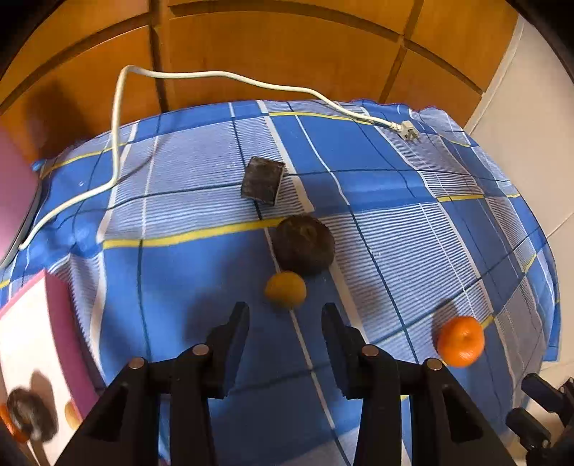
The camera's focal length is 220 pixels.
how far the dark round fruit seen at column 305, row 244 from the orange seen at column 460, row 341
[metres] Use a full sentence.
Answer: Going straight from the dark round fruit seen at column 305, row 244 to the orange seen at column 460, row 341 covers 0.136 metres.
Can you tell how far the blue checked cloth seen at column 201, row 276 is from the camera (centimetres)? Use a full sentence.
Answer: In camera coordinates, the blue checked cloth seen at column 201, row 276 has a depth of 13.9 centimetres.
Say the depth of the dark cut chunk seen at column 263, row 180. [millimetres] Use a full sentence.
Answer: The dark cut chunk seen at column 263, row 180 appears at a camera distance of 152 millimetres.
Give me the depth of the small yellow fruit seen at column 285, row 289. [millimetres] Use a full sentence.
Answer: The range from the camera to the small yellow fruit seen at column 285, row 289 is 126 millimetres.
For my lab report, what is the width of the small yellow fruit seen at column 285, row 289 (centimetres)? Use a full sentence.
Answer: To fit around the small yellow fruit seen at column 285, row 289, the fingers should spread 2.4 centimetres.
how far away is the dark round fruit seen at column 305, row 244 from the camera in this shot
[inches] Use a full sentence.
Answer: The camera is separated from the dark round fruit seen at column 305, row 244 by 5.5 inches.
